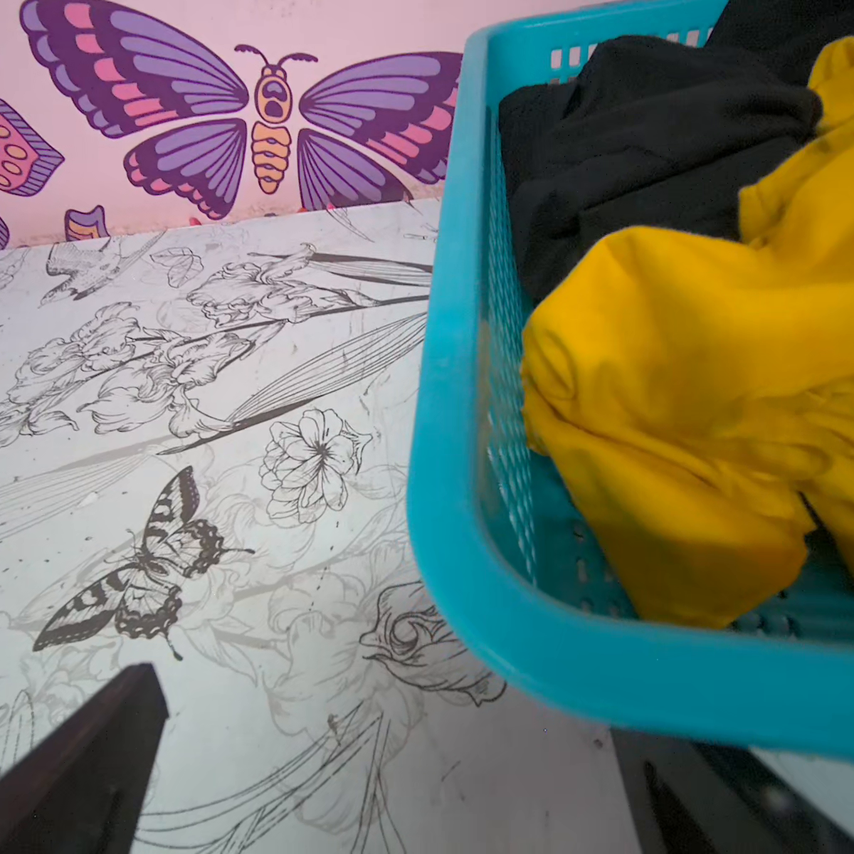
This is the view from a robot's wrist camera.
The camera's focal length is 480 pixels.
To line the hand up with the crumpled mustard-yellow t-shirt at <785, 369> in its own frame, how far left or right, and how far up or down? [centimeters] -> It's 9.7 centimeters right and 4.5 centimeters up.
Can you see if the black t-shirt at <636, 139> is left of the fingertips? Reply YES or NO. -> NO
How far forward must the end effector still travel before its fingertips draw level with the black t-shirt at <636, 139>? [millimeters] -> 158 millimeters.
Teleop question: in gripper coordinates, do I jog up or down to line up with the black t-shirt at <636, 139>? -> Move the gripper up.
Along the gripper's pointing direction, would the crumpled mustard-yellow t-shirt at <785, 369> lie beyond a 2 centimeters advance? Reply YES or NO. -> YES
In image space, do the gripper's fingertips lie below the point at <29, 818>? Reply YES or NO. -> NO.
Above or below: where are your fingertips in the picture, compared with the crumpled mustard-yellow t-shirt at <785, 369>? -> In the picture, the fingertips are below the crumpled mustard-yellow t-shirt at <785, 369>.
